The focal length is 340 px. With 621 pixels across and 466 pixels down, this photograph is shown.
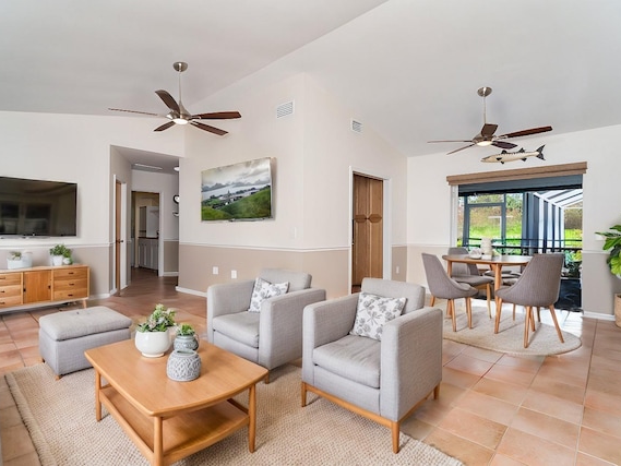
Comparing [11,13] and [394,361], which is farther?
[11,13]

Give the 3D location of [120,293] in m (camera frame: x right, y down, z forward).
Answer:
(-3.30, 1.04, 5.87)

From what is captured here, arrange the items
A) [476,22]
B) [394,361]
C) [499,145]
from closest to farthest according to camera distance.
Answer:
[394,361]
[476,22]
[499,145]

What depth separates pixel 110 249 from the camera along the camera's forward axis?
5.56 meters

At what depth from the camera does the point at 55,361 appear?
255 centimetres

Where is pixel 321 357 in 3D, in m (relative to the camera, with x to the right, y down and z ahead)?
(0.07, 0.78, 2.14)

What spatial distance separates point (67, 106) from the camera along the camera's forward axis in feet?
15.0

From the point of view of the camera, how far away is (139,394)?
5.20 feet

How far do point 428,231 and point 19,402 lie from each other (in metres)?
5.92

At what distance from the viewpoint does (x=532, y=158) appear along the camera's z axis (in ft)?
17.1

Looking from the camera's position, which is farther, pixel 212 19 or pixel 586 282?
pixel 586 282

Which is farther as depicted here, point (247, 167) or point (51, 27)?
point (247, 167)

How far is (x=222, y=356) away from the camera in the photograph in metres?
2.08

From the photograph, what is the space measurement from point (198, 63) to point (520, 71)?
3542 mm

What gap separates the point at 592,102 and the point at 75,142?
272 inches

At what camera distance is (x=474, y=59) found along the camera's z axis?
12.1 feet

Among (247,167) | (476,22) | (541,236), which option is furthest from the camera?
(541,236)

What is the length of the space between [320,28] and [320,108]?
1.22 m

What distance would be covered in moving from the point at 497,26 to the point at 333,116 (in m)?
2.09

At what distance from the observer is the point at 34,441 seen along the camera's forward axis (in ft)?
6.05

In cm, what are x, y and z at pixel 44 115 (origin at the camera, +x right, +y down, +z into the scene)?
(-373, -165, 471)

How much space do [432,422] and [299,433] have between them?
82 centimetres

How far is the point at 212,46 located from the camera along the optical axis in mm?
3448
